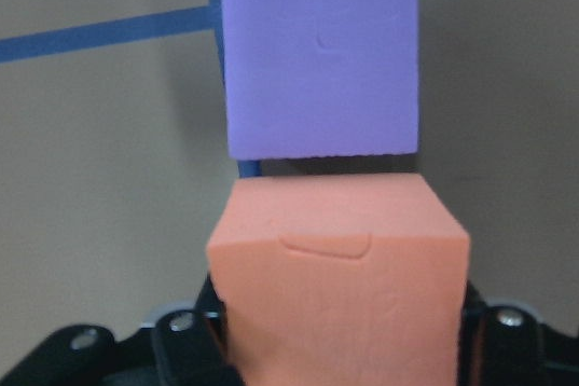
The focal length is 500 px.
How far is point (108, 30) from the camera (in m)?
0.217
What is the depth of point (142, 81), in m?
0.220
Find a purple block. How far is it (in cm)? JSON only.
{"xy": [320, 30], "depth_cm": 15.1}
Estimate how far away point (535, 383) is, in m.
0.087
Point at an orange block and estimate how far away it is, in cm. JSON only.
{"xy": [339, 272], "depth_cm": 10.7}
